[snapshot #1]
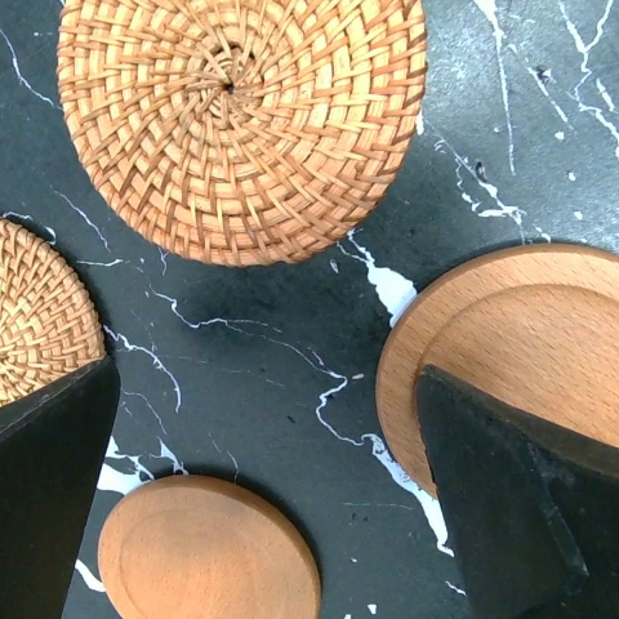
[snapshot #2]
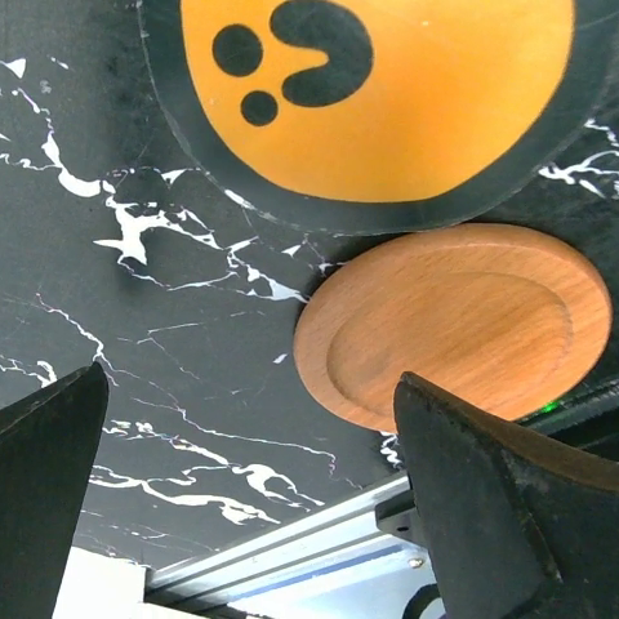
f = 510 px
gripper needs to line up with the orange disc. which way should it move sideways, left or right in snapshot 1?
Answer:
left
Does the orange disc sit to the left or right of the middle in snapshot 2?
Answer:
right
